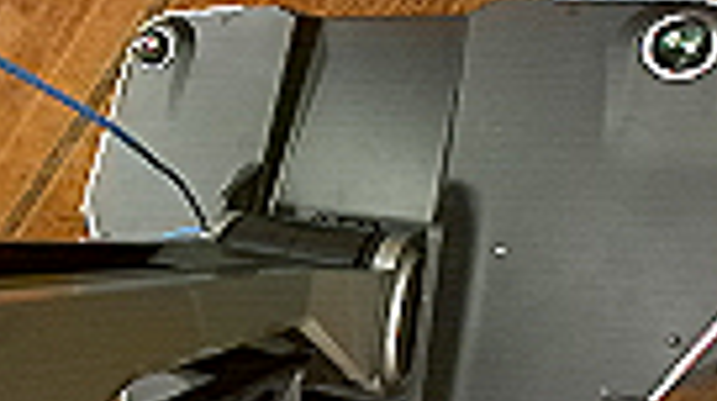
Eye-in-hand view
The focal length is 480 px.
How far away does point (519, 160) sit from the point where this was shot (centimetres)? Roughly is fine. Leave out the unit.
41
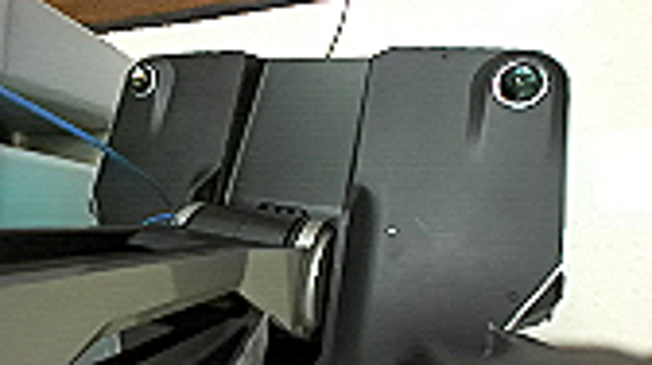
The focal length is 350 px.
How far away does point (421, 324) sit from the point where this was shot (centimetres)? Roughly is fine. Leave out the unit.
38
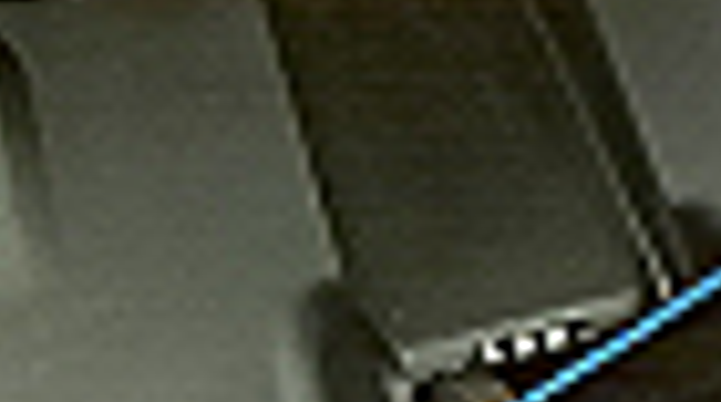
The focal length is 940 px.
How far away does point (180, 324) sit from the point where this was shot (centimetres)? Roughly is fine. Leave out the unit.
43
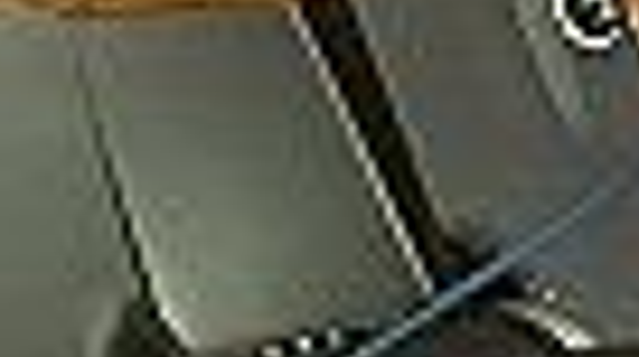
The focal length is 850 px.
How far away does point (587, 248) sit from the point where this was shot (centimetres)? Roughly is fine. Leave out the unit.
58
